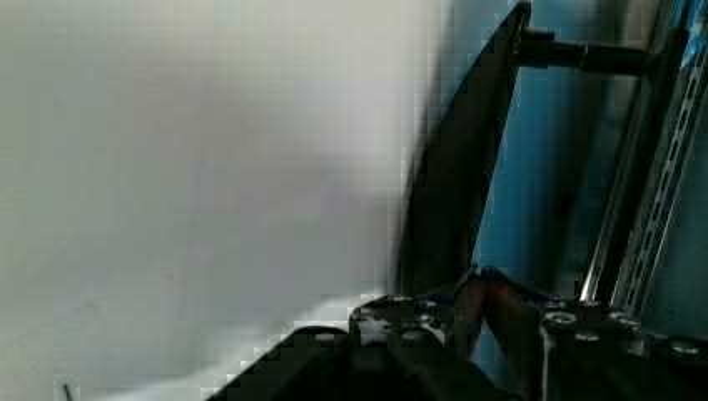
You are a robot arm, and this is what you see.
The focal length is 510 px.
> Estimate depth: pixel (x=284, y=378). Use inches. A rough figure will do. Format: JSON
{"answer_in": 4}
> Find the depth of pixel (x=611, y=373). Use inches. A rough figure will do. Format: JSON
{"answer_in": 3}
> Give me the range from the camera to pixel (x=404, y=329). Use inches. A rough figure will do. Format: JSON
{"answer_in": 5}
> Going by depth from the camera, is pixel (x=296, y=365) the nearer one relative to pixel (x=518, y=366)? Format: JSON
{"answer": true}
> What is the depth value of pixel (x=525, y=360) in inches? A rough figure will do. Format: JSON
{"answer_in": 5}
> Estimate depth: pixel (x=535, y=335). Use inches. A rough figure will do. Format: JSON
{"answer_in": 5}
